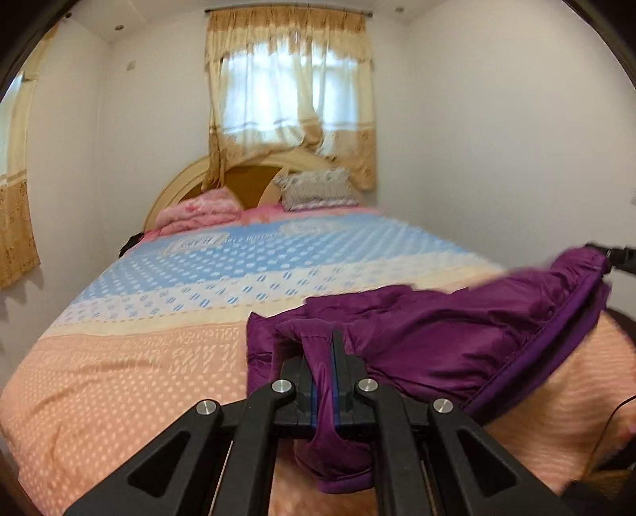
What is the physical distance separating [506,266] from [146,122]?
119.53 inches

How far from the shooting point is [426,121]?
68.41 inches

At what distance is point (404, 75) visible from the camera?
66.10 inches

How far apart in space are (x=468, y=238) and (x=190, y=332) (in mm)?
1939

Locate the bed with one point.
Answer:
(119, 377)

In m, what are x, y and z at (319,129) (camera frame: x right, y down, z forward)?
(-0.014, -1.161, 1.722)

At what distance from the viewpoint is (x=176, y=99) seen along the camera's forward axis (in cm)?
137.6

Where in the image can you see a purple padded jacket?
(457, 337)

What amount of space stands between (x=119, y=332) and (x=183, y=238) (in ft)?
2.733

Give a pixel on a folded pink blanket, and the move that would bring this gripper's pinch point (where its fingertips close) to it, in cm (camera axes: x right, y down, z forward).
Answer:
(198, 212), offset (-76.6, -42.2, 123.7)

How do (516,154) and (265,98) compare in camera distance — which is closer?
(516,154)

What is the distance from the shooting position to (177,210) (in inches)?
52.00

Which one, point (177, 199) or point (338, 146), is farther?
point (338, 146)

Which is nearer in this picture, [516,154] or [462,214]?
[516,154]

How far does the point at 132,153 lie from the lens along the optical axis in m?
1.445

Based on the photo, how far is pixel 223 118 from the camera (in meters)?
1.532

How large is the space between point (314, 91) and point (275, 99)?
348mm

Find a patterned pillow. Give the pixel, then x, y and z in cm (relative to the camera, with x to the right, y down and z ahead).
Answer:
[318,190], at (-2.2, -61.6, 174.5)

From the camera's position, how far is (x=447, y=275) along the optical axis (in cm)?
68.8

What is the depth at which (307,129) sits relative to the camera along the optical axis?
1.707m

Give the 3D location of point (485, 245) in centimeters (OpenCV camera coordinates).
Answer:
(122.3, -21.1, 152.5)
